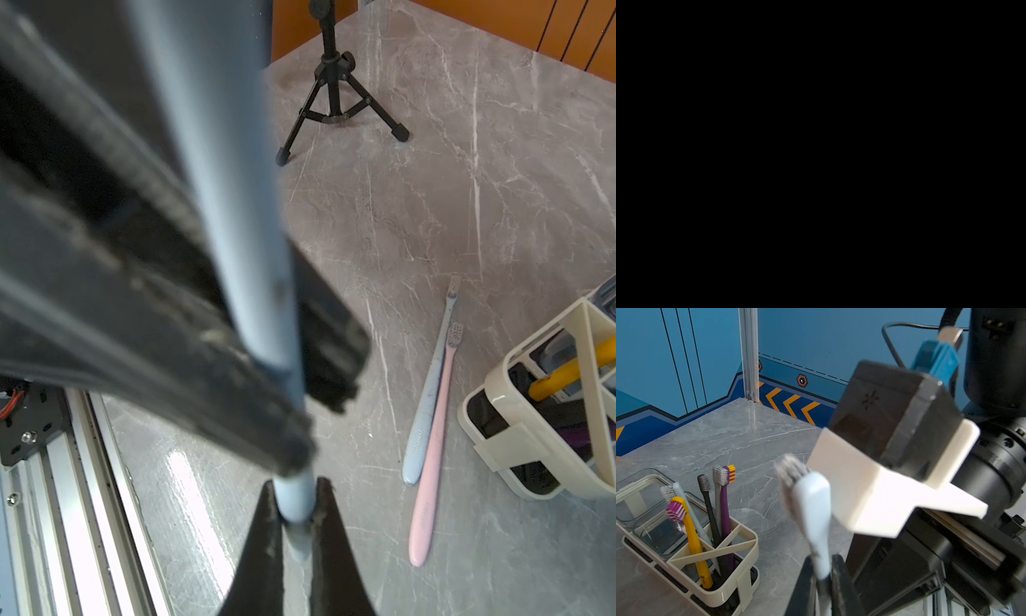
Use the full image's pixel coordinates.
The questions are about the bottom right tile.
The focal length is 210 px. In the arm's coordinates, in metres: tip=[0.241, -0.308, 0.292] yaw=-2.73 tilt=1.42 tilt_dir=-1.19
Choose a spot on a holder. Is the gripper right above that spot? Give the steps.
Holder: at (745, 583)
Where the gripper would land: (825, 565)
Gap right in the picture: about -0.071 m
Gap up in the picture: about 0.078 m (as if seen from straight overhead; perspective puts the point's pixel below the landing spot)
Picture right, in the arm's axes = (cos(yaw), sin(yaw)) = (cos(-2.73), sin(-2.73)) = (-0.916, -0.400)
Picture up, in the arm's axes = (-sin(yaw), cos(yaw)) = (0.400, -0.916)
Move = gap right * picture right + gap up * picture up = -0.071 * (-0.916, -0.400) + 0.078 * (0.400, -0.916) = (0.096, -0.043) m
New position = tip + move = (0.241, -0.308) + (0.096, -0.043) = (0.337, -0.351) m
Distance to move = sqrt(0.096^2 + (-0.043)^2) = 0.105 m
Lined up (within 0.02 m)? 0.105 >= 0.02, so no
